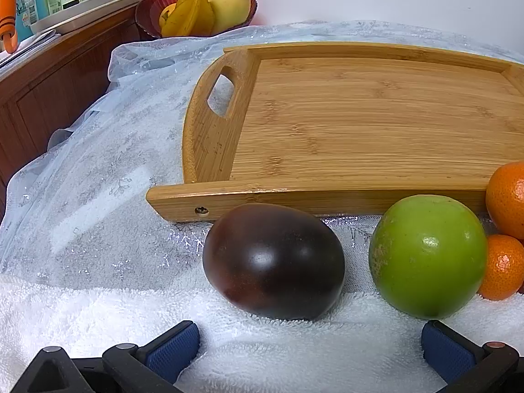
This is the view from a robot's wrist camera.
The depth of the bamboo tray is 25 centimeters.
distance from the round green fruit seen at <427, 245> to the bamboo tray seen at <325, 127> is roughly 15 centimeters
The dark purple fruit seen at <277, 263> is approximately 6 centimeters in width.
The distance from the camera to the round green fruit seen at <427, 245> is 14 centimeters.
